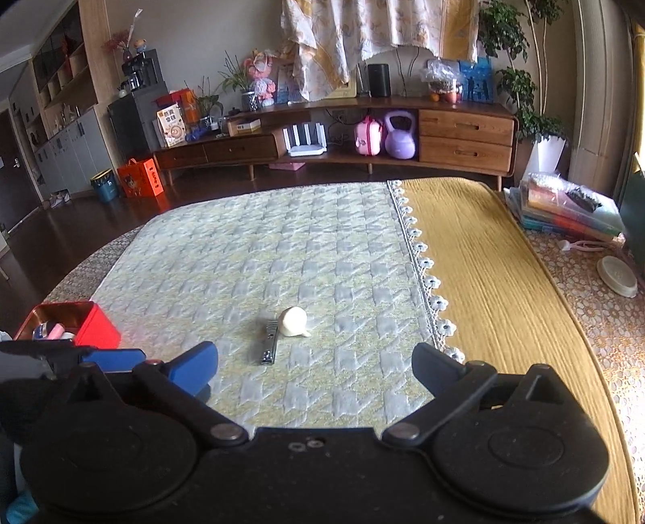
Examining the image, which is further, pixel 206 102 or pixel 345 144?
pixel 206 102

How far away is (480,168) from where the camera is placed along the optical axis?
4.437 feet

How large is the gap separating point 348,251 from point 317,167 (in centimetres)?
168.8

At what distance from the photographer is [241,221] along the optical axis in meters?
0.511

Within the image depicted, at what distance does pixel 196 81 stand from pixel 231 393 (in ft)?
7.981

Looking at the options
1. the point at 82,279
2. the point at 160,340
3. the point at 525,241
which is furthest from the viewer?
the point at 82,279

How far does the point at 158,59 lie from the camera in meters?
1.829

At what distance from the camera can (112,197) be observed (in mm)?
2377

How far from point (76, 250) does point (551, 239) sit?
259.0cm

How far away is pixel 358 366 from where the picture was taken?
26.1cm

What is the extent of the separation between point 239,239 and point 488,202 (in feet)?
1.389

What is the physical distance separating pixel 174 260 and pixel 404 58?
1705 mm

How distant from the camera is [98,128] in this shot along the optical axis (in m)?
2.067

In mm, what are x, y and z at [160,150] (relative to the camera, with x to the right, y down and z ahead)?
(-1265, -895, 2008)

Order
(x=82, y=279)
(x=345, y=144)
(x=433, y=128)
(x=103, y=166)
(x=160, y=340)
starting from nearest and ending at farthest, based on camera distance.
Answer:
(x=160, y=340)
(x=82, y=279)
(x=433, y=128)
(x=345, y=144)
(x=103, y=166)

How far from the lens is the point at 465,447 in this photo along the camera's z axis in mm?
46

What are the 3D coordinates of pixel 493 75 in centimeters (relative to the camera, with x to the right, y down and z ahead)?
(95.6, -105.6, 124.5)

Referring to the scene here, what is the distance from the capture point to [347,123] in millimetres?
1792

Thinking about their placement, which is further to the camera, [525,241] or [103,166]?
[103,166]

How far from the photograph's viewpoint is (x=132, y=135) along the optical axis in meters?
2.000

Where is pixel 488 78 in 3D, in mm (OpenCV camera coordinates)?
(934, -1046, 1268)

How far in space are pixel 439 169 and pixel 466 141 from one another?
9.05 inches
